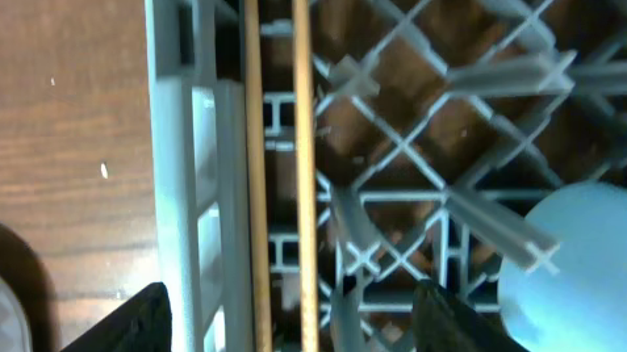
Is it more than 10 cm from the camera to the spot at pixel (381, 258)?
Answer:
yes
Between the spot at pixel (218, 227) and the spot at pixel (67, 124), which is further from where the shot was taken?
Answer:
the spot at pixel (67, 124)
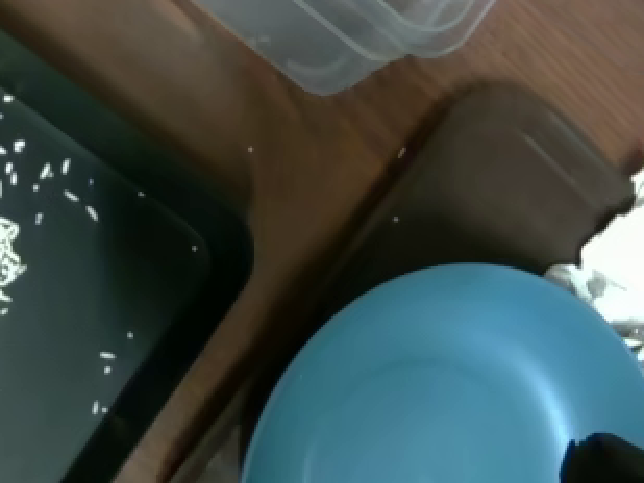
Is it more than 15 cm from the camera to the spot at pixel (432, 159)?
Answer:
yes
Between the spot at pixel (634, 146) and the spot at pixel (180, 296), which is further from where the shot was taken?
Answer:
the spot at pixel (634, 146)
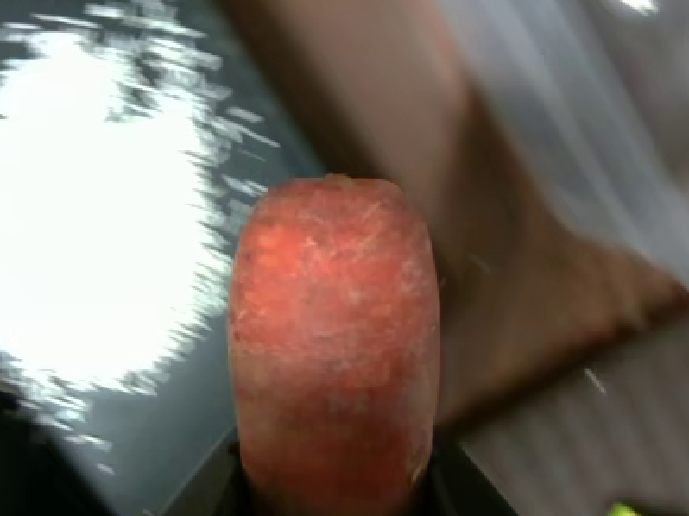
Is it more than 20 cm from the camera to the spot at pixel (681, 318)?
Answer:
yes
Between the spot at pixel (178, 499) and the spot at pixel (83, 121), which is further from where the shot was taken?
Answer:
the spot at pixel (83, 121)
